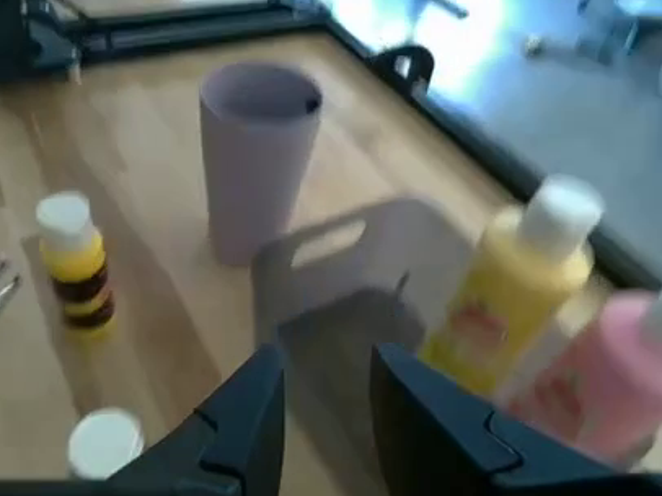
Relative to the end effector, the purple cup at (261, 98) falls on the left.
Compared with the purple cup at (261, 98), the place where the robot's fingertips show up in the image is lower.
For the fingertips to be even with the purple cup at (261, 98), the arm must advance 277 mm.
